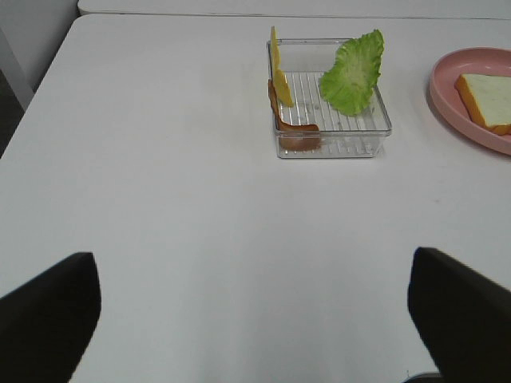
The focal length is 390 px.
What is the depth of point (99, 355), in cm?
32.6
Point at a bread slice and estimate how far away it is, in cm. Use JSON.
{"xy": [485, 93], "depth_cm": 52.2}
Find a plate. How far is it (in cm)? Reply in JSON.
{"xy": [473, 60], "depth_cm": 58.5}
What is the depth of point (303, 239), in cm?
40.1
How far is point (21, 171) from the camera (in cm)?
44.9
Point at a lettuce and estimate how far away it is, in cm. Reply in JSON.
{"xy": [346, 85], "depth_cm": 51.3}
